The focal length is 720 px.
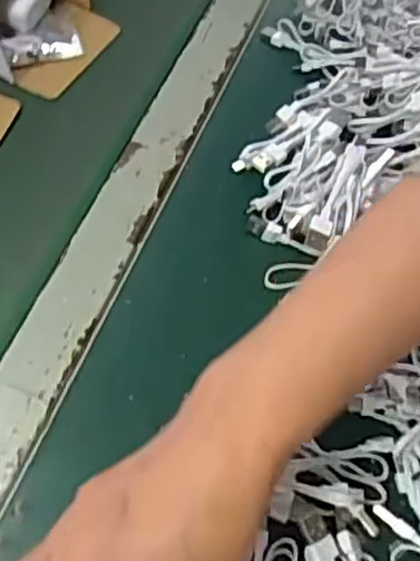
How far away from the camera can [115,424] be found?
409 mm

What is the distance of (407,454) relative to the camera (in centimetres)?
39.6

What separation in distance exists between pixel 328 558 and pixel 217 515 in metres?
0.097

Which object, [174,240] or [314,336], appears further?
[174,240]

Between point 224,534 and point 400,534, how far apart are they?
127mm

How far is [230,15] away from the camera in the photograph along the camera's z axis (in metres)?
0.586

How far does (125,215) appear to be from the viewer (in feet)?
1.546

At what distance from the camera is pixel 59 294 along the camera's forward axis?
17.32 inches

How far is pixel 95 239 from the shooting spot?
1.501ft

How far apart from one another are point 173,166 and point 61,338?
0.142 m

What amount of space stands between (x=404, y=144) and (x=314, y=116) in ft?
0.212

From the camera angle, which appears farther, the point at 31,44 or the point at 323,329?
the point at 31,44

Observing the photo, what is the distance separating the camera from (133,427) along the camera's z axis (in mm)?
408

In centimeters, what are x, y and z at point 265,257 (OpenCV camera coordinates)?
(3.5, -1.6, 46.3)

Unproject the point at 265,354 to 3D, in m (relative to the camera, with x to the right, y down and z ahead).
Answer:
(0.023, 0.029, 0.309)

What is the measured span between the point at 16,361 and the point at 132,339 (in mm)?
68

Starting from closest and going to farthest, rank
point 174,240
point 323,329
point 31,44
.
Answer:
point 323,329
point 174,240
point 31,44

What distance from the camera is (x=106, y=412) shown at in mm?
414

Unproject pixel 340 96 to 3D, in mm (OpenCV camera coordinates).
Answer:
(91, -129, 498)

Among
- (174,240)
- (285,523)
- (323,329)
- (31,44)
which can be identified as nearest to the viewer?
(323,329)

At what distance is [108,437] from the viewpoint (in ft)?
1.327

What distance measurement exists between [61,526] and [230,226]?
21.3 cm

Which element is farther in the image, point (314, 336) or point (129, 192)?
point (129, 192)
